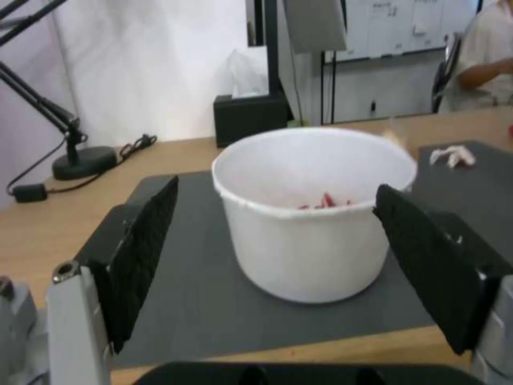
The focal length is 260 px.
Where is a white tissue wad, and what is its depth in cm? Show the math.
Location: (248, 63)
Edge pixels: (231, 73), (268, 70)
Size in the image = sqrt((268 - 231)^2 + (73 - 70)^2) = 37 px
Real size: about 10.2 cm
Distance from the camera = focal length * real size / size in the image = 260 * 10.2 / 37 = 71.7 cm
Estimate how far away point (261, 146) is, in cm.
39.7
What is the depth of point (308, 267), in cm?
24.6
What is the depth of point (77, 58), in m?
0.761
